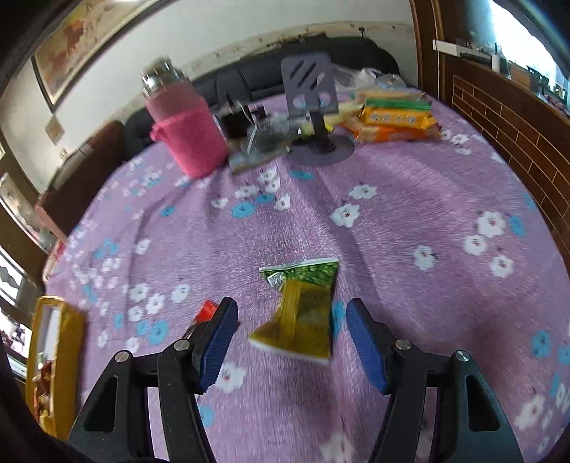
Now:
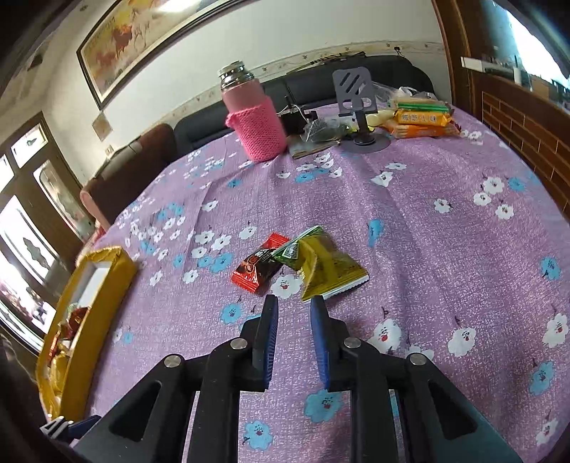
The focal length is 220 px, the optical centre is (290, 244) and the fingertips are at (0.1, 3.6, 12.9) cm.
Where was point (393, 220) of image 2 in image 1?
[359, 286]
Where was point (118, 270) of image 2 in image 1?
[67, 329]
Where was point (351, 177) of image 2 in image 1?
[302, 210]
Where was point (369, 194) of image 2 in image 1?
[328, 242]
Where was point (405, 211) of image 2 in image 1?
[376, 270]
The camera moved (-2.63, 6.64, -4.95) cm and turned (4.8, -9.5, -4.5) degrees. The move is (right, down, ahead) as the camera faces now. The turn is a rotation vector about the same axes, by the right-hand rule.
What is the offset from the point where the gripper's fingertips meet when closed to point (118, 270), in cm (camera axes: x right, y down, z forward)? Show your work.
Match in image 1: (67, 329)
Lens distortion: too large to triangulate
Depth ≈ 23.6 cm
Right of the camera ≈ -24.2 cm
Down from the camera ≈ 3.6 cm
From the fingertips = (right, down, depth) - fingertips = (-24.2, 3.6, 23.6) - (0.1, 3.6, 12.9) = (-24.3, 0.0, 10.7) cm
Between the fingers? no
